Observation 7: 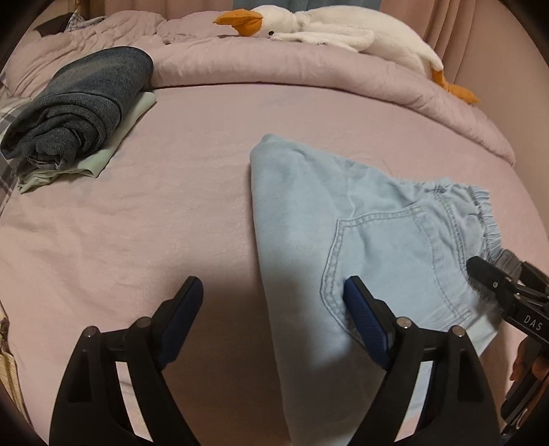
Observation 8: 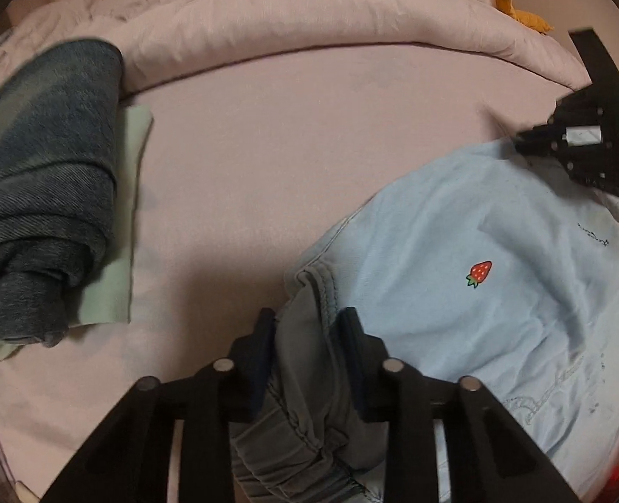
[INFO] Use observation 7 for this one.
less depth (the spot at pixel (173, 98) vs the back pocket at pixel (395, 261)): the back pocket at pixel (395, 261)
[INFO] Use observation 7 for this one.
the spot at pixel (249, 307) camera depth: 12 centimeters
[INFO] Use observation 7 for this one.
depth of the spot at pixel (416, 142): 27 centimeters
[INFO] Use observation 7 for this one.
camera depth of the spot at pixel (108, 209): 15 centimeters
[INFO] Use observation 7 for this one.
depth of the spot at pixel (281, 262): 12 centimeters
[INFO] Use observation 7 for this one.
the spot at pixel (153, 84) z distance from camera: 27 centimeters
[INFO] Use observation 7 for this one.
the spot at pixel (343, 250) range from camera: 12 centimeters
